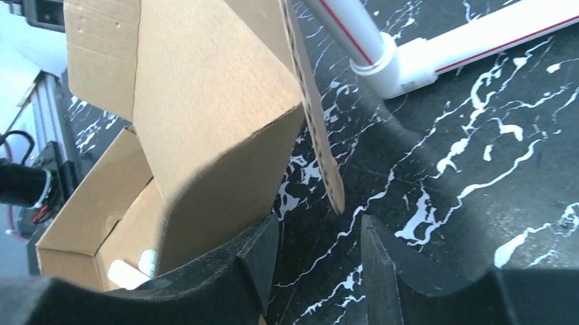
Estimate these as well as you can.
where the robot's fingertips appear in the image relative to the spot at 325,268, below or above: above
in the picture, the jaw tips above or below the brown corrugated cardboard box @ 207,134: below
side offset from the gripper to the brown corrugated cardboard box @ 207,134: left 45mm
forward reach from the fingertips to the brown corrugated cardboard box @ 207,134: 26mm
